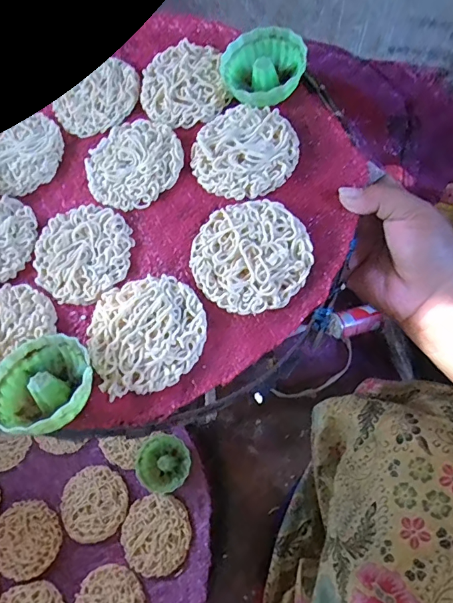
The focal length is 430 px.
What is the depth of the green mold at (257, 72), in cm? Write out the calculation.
Endpoints: (218, 67), (306, 67)
Actual size ≈ 6.4 cm
Apparent size = 306 - 218 = 88 px
Depth = focal length * actual size / apparent size = 430 * 6.4 / 88 = 31.3 cm
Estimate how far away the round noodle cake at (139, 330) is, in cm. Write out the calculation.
Endpoints: (147, 276), (146, 394)
Actual size ≈ 7.4 cm
Apparent size = sqrt((147 - 146)^2 + (394 - 276)^2) = 118 px
Depth = focal length * actual size / apparent size = 430 * 7.4 / 118 = 27.0 cm
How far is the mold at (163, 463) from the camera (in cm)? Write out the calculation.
Endpoints: (163, 433), (163, 494)
Actual size ≈ 7.1 cm
Apparent size = 494 - 433 = 61 px
Depth = focal length * actual size / apparent size = 430 * 7.1 / 61 = 50.0 cm
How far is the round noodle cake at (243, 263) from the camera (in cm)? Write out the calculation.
Endpoints: (190, 256), (314, 256)
Actual size ≈ 7.9 cm
Apparent size = 314 - 190 = 124 px
Depth = focal length * actual size / apparent size = 430 * 7.9 / 124 = 27.4 cm
